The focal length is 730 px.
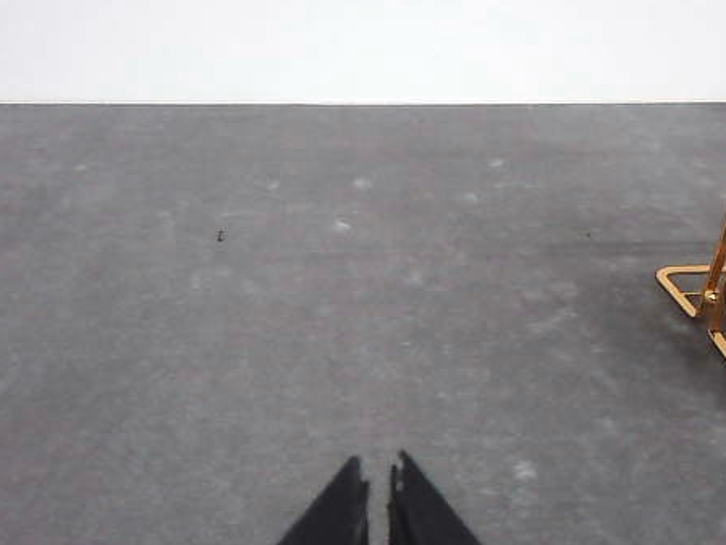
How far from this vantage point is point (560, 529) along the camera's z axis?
265 mm

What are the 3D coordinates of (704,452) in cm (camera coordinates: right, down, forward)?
(14.2, 7.5, 30.2)

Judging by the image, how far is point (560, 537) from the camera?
0.262 meters

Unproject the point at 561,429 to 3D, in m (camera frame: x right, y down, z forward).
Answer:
(0.086, 0.068, 0.315)

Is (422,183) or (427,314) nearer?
(427,314)

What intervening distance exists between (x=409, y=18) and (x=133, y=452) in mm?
521

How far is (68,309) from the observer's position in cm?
39.7

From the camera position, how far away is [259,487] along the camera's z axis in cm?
28.4

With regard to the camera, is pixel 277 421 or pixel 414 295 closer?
pixel 277 421

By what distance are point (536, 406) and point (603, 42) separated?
1.645 ft

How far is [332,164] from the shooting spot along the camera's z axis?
1.936 feet

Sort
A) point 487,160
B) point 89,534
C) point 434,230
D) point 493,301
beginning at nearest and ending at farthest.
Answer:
point 89,534 < point 493,301 < point 434,230 < point 487,160

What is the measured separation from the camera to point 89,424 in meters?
0.316

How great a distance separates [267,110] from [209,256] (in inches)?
11.78

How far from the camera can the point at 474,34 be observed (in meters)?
0.706

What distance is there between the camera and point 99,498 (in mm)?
279

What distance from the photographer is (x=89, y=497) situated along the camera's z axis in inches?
11.00

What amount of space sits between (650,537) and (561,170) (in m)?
0.370

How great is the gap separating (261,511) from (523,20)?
570mm

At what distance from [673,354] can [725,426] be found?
0.175 feet

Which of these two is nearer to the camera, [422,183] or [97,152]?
[422,183]

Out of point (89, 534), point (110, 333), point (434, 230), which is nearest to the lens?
point (89, 534)

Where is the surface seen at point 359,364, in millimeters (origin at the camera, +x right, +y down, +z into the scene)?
(-2, 45, 355)
